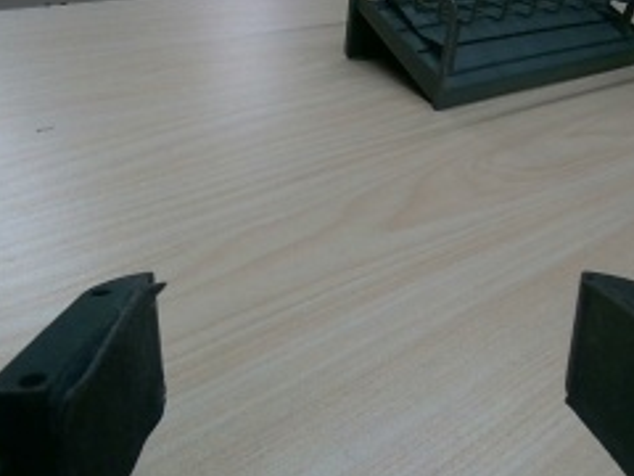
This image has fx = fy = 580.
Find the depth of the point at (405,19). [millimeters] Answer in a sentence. The depth of the point at (405,19) is 401 mm.
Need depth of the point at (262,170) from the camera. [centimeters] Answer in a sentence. In camera coordinates, the point at (262,170) has a depth of 29.2 cm.
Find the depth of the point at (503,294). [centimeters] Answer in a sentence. The point at (503,294) lies at roughly 23.1 cm from the camera.
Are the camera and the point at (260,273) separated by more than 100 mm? Yep.
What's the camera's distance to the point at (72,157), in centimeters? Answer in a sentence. The point at (72,157) is at a depth of 28.6 cm.
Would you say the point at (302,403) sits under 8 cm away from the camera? Nope.
